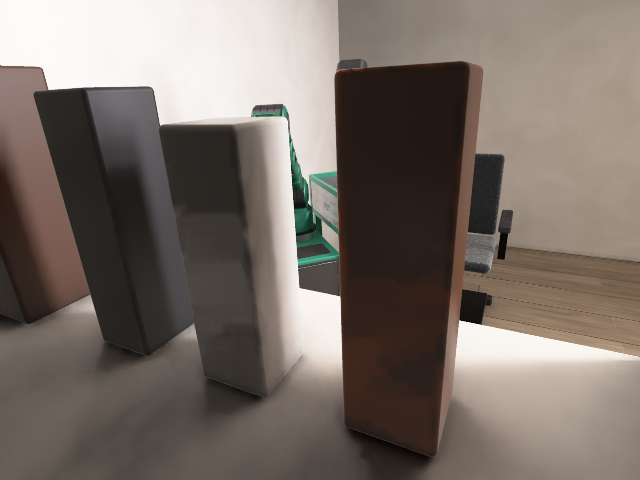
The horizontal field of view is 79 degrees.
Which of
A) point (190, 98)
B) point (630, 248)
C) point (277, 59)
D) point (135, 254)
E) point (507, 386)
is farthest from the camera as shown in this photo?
point (630, 248)

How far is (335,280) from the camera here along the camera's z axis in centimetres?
148.8

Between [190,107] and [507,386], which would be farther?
[190,107]

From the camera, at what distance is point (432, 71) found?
134 mm

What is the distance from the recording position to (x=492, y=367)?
25.4 cm

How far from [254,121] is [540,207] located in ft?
11.499

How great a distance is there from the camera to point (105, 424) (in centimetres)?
22.4

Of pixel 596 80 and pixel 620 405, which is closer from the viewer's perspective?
pixel 620 405

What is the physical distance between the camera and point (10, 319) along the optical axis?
1.106 ft

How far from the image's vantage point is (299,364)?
26.5 centimetres

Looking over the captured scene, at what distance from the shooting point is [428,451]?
0.192 m

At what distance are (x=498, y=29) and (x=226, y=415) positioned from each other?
3437 millimetres

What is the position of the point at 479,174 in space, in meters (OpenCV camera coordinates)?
(0.952, -0.391, 2.337)

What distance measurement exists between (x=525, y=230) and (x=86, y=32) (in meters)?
3.263

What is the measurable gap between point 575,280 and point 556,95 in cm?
135.8

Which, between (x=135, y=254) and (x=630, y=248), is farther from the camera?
(x=630, y=248)

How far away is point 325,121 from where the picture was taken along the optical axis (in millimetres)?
2713

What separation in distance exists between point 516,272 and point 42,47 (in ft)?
9.948

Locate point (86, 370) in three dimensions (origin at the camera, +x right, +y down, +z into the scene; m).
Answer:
(-0.161, 0.090, 0.269)

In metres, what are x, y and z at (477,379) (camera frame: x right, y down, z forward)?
(0.098, 0.087, 0.244)

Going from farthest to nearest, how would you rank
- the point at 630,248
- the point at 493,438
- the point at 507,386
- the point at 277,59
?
the point at 630,248 > the point at 277,59 > the point at 507,386 > the point at 493,438

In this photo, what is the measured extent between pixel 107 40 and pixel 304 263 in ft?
3.197

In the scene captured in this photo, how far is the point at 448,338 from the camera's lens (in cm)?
17.4
